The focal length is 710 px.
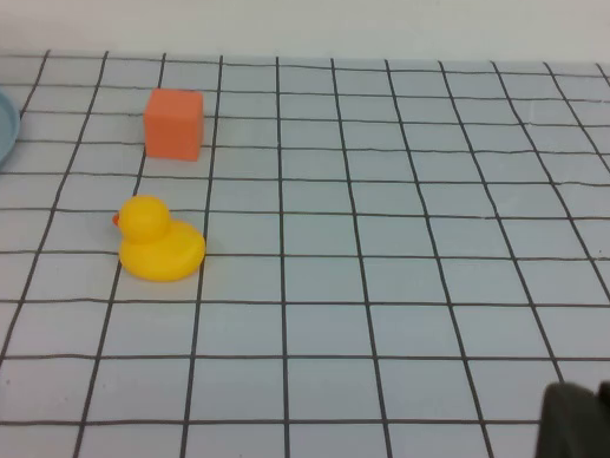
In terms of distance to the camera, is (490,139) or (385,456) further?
(490,139)

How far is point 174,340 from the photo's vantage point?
0.417 metres

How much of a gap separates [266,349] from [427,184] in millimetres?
204

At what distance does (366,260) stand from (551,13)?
0.341m

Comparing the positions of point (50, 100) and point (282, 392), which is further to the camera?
point (50, 100)

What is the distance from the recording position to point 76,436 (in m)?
0.365

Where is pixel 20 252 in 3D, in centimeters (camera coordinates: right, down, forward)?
(-18.2, 1.5, 45.8)

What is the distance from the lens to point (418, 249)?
49.2 centimetres

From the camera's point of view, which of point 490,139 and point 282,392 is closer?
point 282,392

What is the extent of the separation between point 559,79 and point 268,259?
37.5 cm

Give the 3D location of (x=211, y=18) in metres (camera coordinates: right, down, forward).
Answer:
(-0.083, -0.187, 0.636)

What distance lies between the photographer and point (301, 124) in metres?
0.597

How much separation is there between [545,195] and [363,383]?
23.6 cm

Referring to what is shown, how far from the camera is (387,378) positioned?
40.9 centimetres

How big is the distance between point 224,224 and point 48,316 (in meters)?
0.131

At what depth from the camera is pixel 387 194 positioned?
0.535 metres

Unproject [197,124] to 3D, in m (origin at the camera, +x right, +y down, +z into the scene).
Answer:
(-0.079, -0.077, 0.525)

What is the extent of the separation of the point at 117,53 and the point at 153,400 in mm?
378

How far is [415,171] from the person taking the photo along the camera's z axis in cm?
55.9

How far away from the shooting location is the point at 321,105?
619mm

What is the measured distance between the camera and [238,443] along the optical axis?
0.371m
